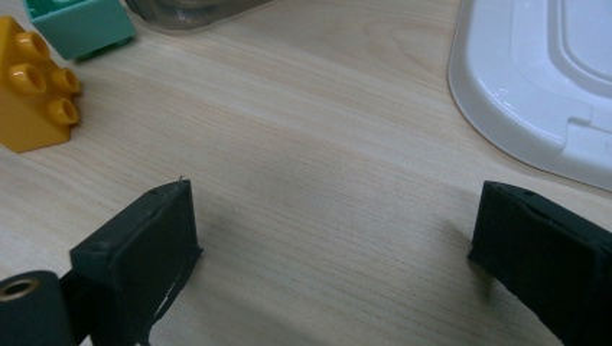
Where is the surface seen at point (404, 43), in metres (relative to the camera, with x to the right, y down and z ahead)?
(0.045, -0.058, 0.141)

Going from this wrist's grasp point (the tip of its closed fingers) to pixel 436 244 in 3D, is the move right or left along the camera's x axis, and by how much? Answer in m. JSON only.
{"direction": "right", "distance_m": 0.032}

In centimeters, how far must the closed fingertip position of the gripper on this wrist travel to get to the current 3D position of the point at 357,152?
1.7

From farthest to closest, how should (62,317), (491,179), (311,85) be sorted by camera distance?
1. (311,85)
2. (491,179)
3. (62,317)

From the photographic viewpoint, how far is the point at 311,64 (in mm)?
136

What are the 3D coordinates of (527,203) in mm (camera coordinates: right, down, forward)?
(49, 7, 69)

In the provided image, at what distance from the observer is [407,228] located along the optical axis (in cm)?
10.1

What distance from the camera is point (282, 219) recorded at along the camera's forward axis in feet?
0.336

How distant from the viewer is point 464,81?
119 mm

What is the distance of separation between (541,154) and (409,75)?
0.057 m

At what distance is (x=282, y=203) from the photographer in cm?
10.5

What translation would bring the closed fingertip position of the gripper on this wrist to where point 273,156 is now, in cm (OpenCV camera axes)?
(-2.0, -1.2, 0.1)

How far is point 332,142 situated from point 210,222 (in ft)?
0.169

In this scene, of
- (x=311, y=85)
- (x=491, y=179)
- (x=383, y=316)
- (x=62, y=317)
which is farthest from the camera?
(x=311, y=85)

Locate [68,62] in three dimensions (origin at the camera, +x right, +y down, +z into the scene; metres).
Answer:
(-0.105, -0.049, 0.138)

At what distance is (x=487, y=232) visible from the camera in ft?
0.262

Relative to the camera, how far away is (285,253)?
0.097 metres

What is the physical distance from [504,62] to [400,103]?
0.040m

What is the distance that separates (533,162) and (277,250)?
0.093 meters

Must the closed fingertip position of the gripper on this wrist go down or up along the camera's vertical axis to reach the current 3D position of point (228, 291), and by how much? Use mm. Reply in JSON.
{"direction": "down", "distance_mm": 29}

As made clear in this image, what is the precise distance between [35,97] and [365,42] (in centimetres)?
12.9

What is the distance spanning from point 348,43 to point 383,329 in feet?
0.379

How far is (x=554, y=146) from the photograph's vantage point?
4.03 inches

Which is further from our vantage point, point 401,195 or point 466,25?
point 466,25

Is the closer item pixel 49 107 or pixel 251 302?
pixel 251 302

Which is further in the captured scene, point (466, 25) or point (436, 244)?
point (466, 25)

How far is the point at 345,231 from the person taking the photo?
100mm
